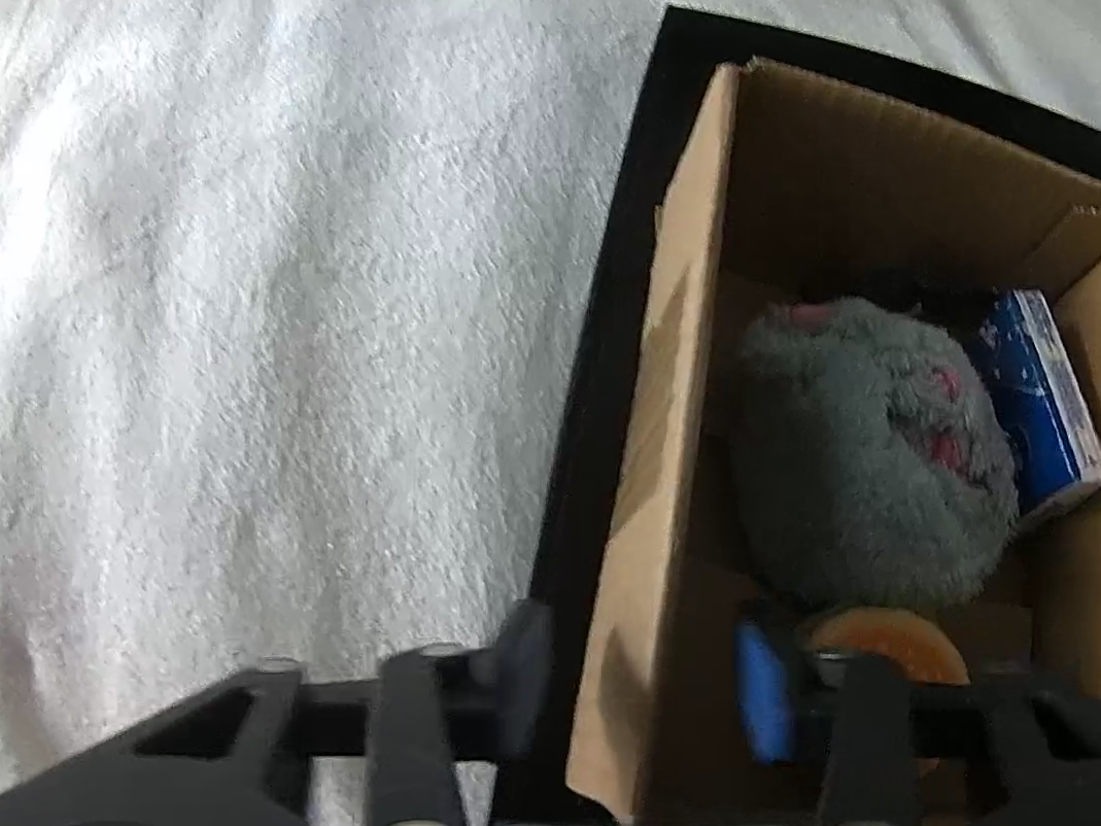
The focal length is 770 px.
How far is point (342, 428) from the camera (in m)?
0.230
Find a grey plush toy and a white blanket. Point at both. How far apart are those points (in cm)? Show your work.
Grey plush toy: at (870, 457), depth: about 17.8 cm
White blanket: at (218, 187), depth: about 26.5 cm
Gap across the image: about 25.0 cm
Depth gap = 26.5 - 17.8 = 8.7 cm
Total distance = sqrt(gap across the image^2 + depth gap^2) = sqrt(25.0^2 + 8.7^2) = 26.5 cm
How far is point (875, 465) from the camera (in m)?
0.178
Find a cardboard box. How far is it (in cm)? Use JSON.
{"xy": [807, 183], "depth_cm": 21.0}
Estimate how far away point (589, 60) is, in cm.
31.3
